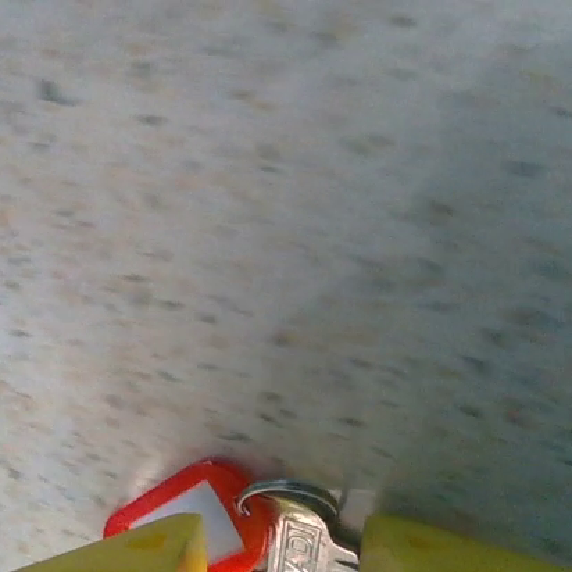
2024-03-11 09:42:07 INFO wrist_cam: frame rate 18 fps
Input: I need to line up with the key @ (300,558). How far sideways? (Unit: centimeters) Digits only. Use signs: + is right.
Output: +0.3
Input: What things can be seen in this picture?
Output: A key, a ring, a red tag, yellow gripper fingers, a speckled surface
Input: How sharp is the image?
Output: Somewhat blurry and grainy
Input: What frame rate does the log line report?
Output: The log line reports a frame rate of 18 fps.
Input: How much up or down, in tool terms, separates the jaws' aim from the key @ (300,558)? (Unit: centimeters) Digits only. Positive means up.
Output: -0.9
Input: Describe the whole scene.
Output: A metal key on a ring with a red tag sits at the bottom of the view, between two yellow gripper fingers. The rest of the picture is a pale, speckled surface with nothing else on it. A shadow falls across the right side.
